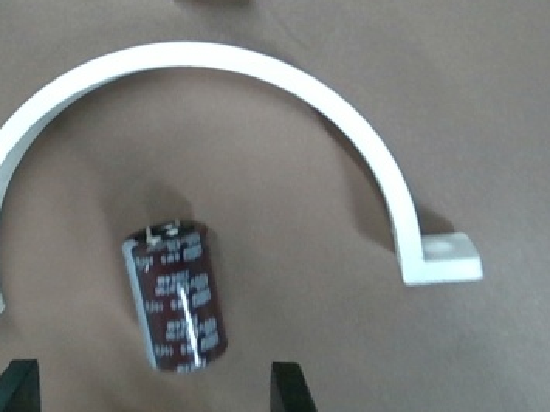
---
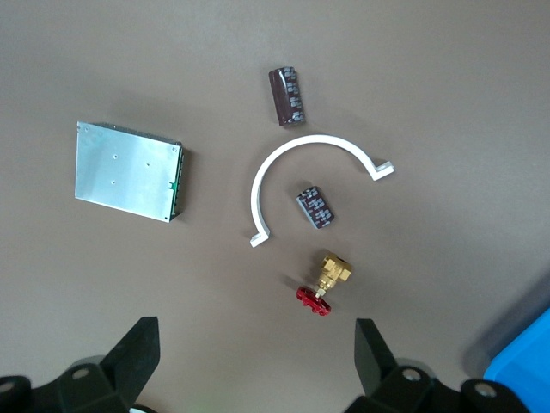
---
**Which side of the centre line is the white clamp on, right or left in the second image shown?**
right

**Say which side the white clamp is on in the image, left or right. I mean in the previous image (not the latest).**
left

